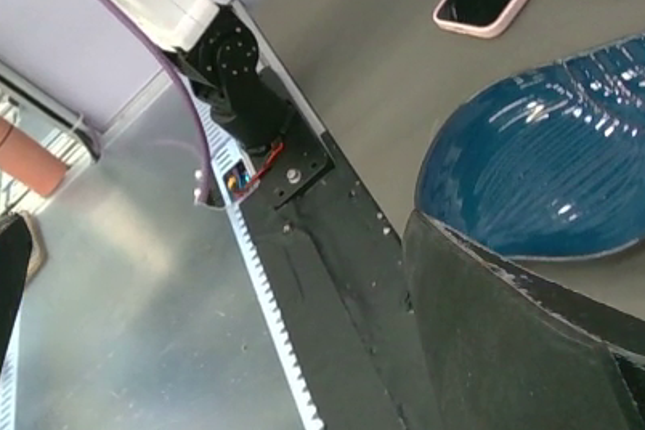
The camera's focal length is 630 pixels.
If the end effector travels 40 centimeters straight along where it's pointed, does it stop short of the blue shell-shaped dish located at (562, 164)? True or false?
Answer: False.
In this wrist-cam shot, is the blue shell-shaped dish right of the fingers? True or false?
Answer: True.
